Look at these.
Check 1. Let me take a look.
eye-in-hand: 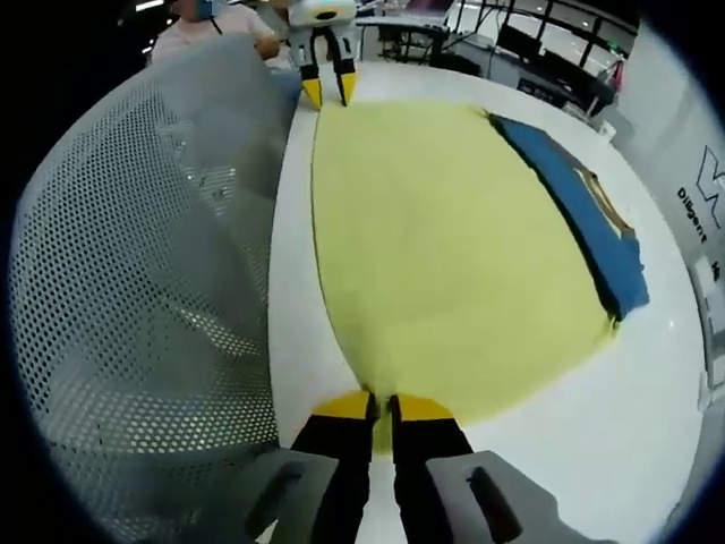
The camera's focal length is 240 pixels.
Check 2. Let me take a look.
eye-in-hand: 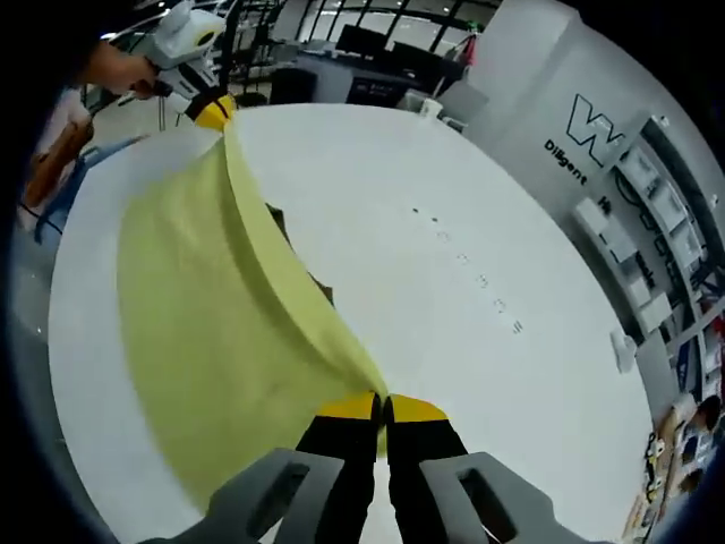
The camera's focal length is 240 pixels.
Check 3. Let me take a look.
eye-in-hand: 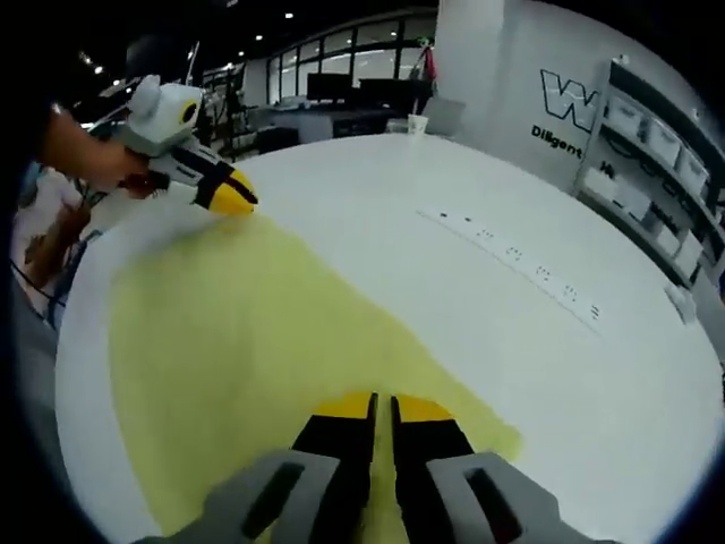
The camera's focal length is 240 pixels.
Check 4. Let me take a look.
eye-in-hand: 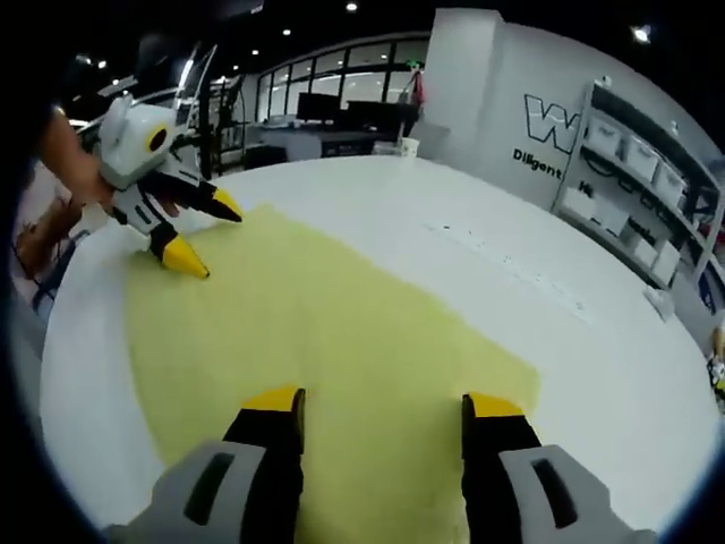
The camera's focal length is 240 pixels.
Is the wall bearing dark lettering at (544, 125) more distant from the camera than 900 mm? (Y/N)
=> Y.
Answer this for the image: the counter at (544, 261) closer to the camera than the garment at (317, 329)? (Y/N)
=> N.
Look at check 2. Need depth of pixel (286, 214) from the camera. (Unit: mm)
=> About 263 mm.
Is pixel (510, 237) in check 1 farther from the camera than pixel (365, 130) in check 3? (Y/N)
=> N.
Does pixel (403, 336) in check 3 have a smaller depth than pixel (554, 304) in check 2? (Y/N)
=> Y.
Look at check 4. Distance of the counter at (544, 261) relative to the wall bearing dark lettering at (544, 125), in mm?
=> About 2287 mm.
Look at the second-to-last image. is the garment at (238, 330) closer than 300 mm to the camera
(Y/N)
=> Y.
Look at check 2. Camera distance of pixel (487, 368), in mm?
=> About 240 mm.
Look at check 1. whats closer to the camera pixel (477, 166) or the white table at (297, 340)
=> The white table at (297, 340).
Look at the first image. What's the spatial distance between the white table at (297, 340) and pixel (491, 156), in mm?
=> About 267 mm.
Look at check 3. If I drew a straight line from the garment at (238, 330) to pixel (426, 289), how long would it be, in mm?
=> About 151 mm.
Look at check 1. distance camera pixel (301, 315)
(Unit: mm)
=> About 136 mm.
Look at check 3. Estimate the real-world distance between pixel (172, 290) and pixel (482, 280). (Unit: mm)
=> About 296 mm.
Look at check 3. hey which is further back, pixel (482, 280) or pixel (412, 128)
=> Pixel (412, 128).
